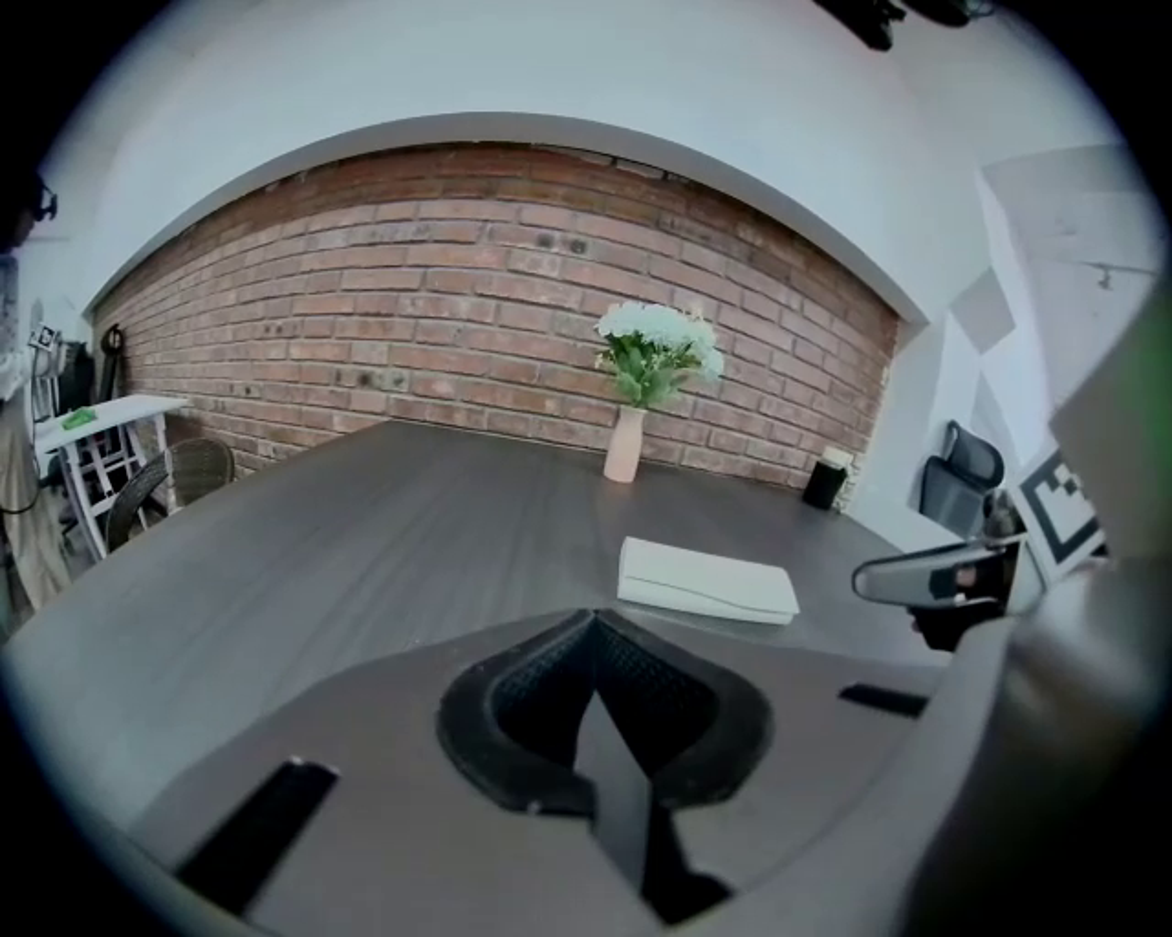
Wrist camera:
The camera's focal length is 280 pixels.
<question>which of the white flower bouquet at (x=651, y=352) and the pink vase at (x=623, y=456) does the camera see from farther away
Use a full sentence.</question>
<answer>Between the white flower bouquet at (x=651, y=352) and the pink vase at (x=623, y=456), the greater distance from the camera belongs to the pink vase.</answer>
